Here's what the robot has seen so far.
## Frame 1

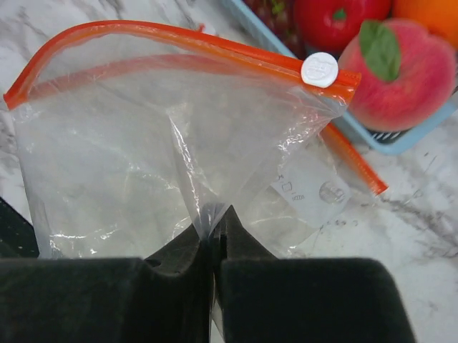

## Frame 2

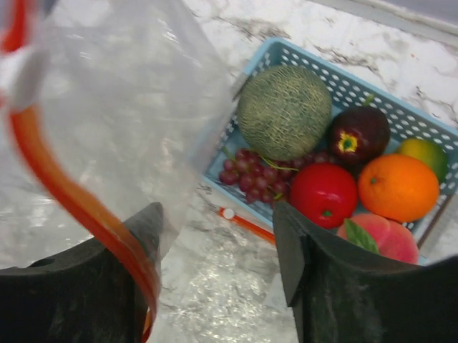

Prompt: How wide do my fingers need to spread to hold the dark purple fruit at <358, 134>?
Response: 7.3cm

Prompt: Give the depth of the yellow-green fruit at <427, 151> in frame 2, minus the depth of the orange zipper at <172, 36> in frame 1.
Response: 19.5cm

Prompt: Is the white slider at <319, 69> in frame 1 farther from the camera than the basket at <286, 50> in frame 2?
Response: No

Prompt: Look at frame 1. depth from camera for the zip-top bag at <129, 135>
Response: 22.4cm

